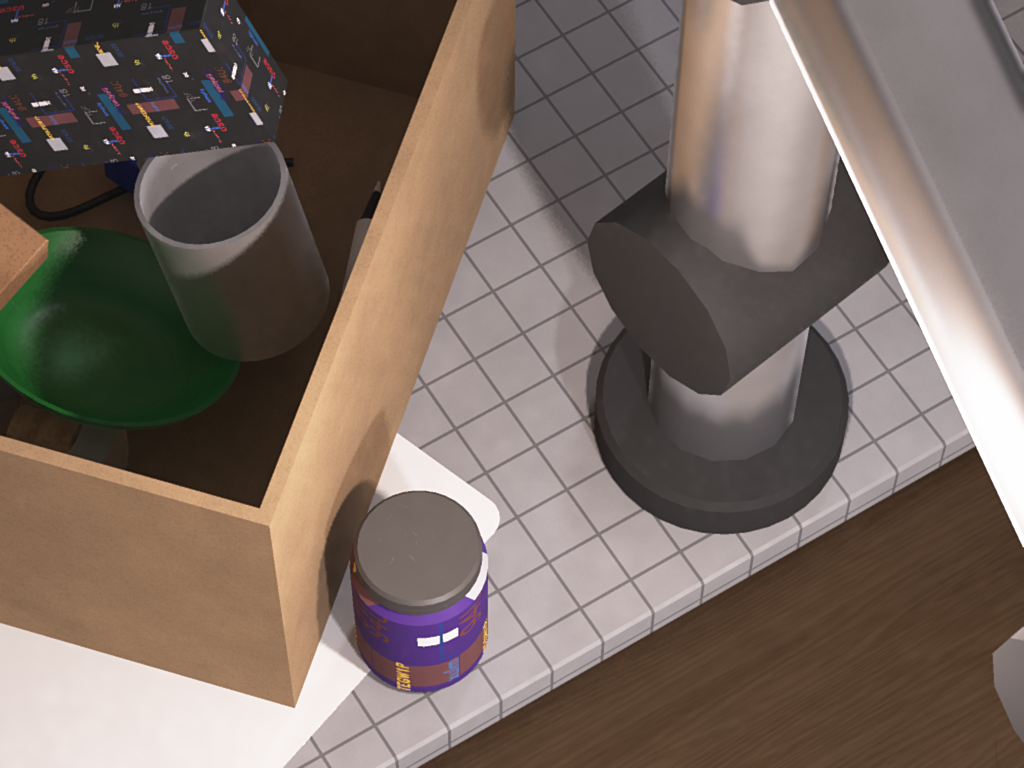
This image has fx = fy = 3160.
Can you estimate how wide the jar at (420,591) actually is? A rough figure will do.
7 cm
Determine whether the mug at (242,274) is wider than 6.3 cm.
yes
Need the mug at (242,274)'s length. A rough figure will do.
12 cm
